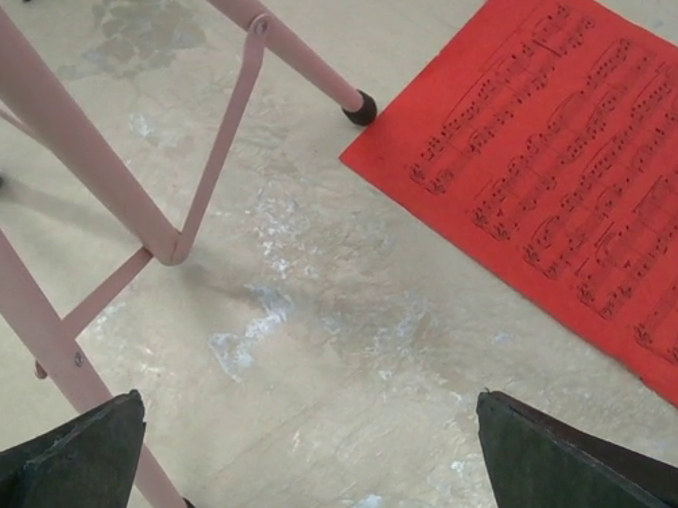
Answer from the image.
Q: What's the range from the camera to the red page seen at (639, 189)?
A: 36.3 centimeters.
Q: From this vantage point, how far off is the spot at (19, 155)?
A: 39.4 centimeters.
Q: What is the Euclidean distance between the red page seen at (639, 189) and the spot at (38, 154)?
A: 39.3 centimeters.
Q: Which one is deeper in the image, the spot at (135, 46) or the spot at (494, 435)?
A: The spot at (135, 46).
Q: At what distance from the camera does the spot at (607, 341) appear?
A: 33.1 centimeters.
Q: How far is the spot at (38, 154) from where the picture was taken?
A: 39.4 centimeters.
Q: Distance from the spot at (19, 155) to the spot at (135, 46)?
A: 11.4 centimeters.
